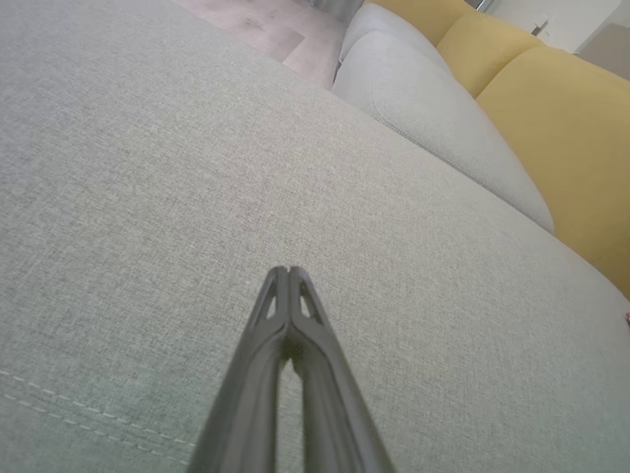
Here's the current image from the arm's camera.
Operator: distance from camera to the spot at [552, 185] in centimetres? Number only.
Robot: 92.1
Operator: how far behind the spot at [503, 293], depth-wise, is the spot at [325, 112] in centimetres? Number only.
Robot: 6.7
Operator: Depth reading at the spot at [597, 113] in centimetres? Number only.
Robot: 91.6
